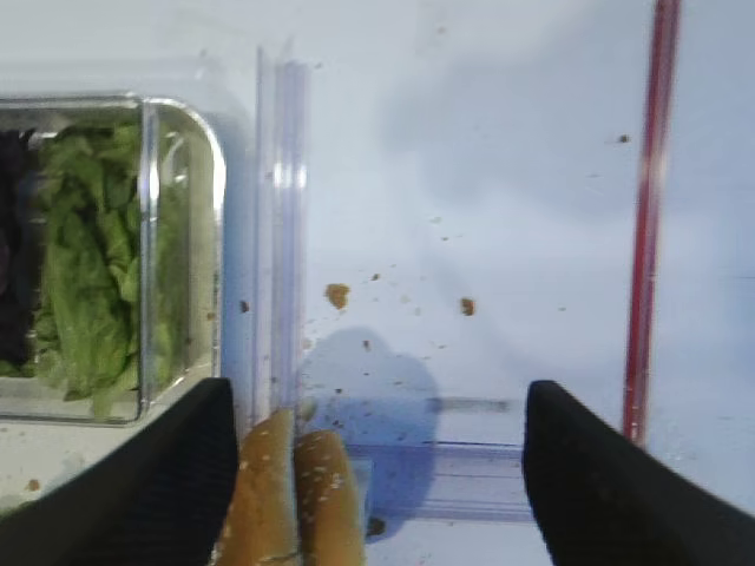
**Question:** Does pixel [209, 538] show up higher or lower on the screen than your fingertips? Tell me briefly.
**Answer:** Pixel [209, 538] is lower in the picture.

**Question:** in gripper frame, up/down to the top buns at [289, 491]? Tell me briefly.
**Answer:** Estimate: 7.1 cm down.

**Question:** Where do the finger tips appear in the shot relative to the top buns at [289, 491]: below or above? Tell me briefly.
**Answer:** In the shot, the finger tips are above the top buns at [289, 491].

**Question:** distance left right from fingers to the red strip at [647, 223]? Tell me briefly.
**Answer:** For the red strip at [647, 223]: 12.3 cm to the right.

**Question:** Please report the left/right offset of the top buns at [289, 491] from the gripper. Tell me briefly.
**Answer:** Estimate: 3.1 cm to the left.

